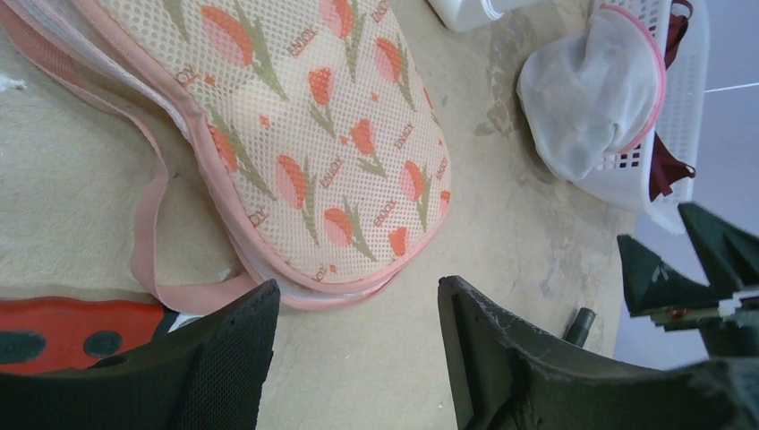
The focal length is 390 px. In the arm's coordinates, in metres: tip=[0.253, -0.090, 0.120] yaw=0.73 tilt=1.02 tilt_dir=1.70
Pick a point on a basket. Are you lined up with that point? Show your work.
Basket: at (615, 183)
Going straight down, the gripper lands at: (281, 261)
Gap right in the picture ≈ 0.432 m
Gap up in the picture ≈ 0.052 m
Picture right, in the arm's axes = (cos(yaw), sin(yaw)) = (cos(0.73), sin(0.73)) = (0.745, 0.667)
Picture up, in the arm's axes = (-sin(yaw), cos(yaw)) = (-0.667, 0.745)
Move = gap right × picture right + gap up × picture up = 0.432 × (0.745, 0.667) + 0.052 × (-0.667, 0.745) = (0.287, 0.327) m
Target = tip + move = (0.253, -0.090) + (0.287, 0.327) = (0.540, 0.237) m
Distance to move = √(0.287² + 0.327²) = 0.435 m
Lined up (within 0.02 m)? 0.435 ≥ 0.02, so no
